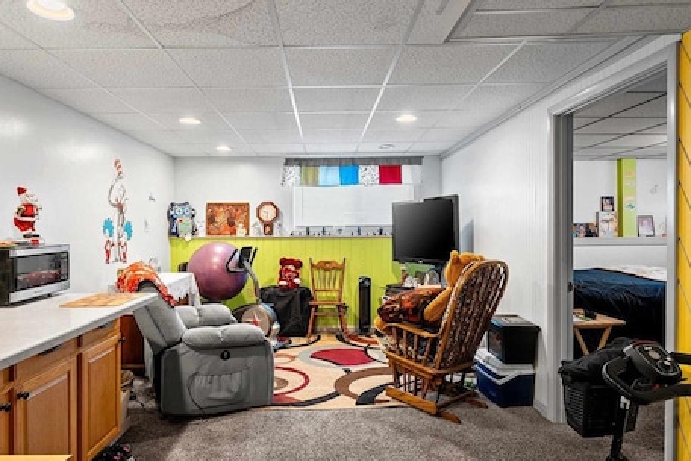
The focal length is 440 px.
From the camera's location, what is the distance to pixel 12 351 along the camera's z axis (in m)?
1.52

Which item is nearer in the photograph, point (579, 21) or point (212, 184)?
point (579, 21)

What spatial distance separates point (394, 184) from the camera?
20.0 feet

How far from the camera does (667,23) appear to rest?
1.93m

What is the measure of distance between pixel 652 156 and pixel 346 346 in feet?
17.3

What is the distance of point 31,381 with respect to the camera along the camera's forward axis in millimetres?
1768

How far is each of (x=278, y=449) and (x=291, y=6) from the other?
2426 millimetres

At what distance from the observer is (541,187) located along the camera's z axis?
328 centimetres

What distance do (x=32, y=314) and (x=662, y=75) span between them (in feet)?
12.2

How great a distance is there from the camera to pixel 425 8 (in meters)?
1.94

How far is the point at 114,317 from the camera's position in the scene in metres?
2.23

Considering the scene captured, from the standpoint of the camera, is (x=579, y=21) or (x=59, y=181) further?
(x=59, y=181)

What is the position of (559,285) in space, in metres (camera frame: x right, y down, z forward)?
(1.51, 0.39, 3.18)

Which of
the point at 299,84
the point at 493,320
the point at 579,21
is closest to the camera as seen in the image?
the point at 579,21

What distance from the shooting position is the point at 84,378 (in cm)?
216

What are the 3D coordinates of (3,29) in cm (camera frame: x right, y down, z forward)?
(-167, -98, 205)

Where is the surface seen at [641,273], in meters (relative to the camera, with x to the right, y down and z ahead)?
(3.56, 0.51, 5.47)

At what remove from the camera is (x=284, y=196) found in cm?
608

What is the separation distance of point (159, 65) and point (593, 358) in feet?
9.51

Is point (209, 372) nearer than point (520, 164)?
Yes

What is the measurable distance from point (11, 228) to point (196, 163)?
3270mm

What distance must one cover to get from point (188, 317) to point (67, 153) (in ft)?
5.32

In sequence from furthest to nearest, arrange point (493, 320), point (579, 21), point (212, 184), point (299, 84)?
1. point (212, 184)
2. point (493, 320)
3. point (299, 84)
4. point (579, 21)
